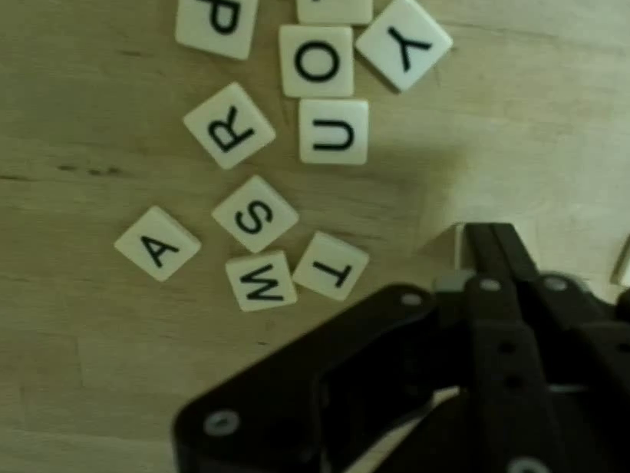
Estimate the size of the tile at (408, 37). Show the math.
Physical size: about 1.9 cm
Endpoints: (376, 69), (430, 16)
Size in pixels = sqrt((430 - 376)^2 + (69 - 16)^2) = 76 px
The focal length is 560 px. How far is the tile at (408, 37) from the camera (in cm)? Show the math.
Depth = focal length * physical size / size in pixels = 560 * 1.9 / 76 = 14.0 cm
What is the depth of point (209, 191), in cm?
16.6
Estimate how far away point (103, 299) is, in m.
0.182
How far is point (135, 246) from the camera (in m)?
0.170
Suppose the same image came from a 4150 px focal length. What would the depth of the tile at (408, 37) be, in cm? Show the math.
Depth = focal length * physical size / size in pixels = 4150 * 1.9 / 76 = 103.8 cm
